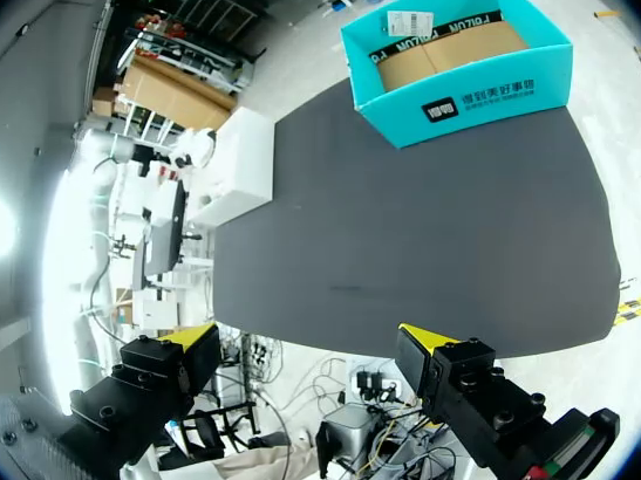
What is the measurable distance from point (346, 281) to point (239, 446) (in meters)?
2.744

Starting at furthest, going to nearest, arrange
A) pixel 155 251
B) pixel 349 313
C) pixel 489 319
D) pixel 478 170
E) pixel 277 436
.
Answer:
pixel 155 251 → pixel 277 436 → pixel 349 313 → pixel 478 170 → pixel 489 319

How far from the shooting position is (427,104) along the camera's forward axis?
0.331 m

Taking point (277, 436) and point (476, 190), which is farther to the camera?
point (277, 436)

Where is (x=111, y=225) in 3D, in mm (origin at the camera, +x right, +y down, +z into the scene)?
(-3354, -244, 2955)

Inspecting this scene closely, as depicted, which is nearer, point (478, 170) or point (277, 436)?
point (478, 170)

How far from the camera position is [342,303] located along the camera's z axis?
1.695 ft

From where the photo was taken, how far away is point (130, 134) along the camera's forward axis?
375.1 cm

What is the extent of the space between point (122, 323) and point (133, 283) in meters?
0.927

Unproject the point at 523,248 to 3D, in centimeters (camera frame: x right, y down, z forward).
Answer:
(32.3, 1.3, 29.7)

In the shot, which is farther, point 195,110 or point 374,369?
point 195,110

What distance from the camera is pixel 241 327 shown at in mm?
762

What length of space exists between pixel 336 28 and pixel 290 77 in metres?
0.808

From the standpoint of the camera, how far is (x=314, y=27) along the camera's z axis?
2254 millimetres

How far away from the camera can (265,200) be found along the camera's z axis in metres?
0.731

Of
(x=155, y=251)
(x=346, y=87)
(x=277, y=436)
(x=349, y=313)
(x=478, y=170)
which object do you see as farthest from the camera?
(x=155, y=251)

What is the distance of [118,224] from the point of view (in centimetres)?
339.1

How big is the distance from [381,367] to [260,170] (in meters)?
1.016

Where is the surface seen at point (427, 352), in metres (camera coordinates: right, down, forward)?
(0.051, 0.053, 0.102)

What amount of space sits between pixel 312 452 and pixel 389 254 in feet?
5.383

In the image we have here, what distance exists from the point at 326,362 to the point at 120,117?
5.974 meters

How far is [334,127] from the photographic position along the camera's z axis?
0.605 meters

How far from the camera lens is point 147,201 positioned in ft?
13.830
